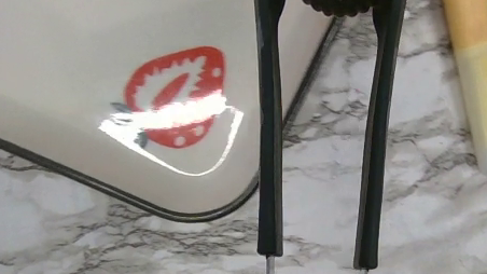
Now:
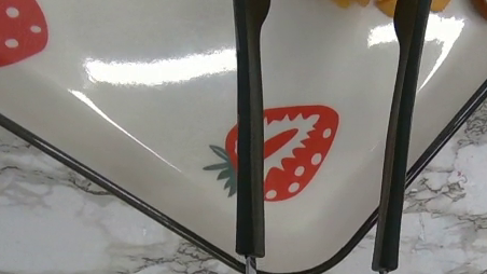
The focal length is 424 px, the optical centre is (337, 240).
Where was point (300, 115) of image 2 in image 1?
[187, 60]
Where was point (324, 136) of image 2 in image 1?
[215, 75]
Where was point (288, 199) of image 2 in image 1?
[196, 143]
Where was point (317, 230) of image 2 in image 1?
[231, 168]
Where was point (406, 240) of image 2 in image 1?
[325, 167]
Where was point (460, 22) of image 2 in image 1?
out of view
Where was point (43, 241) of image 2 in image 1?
out of view
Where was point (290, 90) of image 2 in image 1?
[171, 37]
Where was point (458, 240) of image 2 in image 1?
hidden
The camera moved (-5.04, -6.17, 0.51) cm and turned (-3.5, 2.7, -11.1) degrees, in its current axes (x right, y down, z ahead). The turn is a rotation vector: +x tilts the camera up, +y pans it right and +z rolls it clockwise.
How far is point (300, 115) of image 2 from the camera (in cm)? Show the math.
In image 1: (187, 60)
Lens distortion: small
With the camera's turn undone = (187, 60) rotated by (3.5, -2.7, 11.1) degrees = (201, -4)
Parallax in y = -4 − 115 = -119 px
Pixels from centre = -4 − 240 = -244 px
Depth = (focal length × move down − pixels from centre × move ahead) ÷ parallax = (424 × (-6.17) − (-244) × 0.51) ÷ (-119) = (-2616.08 − (-124.44)) ÷ (-119) = -2491.64 ÷ (-119) = 20.9 cm
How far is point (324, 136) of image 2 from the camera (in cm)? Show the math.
In image 1: (215, 75)
Lens distortion: small
With the camera's turn undone = (215, 75) rotated by (3.5, -2.7, 11.1) degrees = (228, 19)
Parallax in y = 19 − 136 = -117 px
Pixels from centre = 19 − 240 = -221 px
Depth = (focal length × move down − pixels from centre × move ahead) ÷ parallax = (424 × (-6.17) − (-221) × 0.51) ÷ (-117) = (-2616.08 − (-112.71)) ÷ (-117) = -2503.37 ÷ (-117) = 21.4 cm
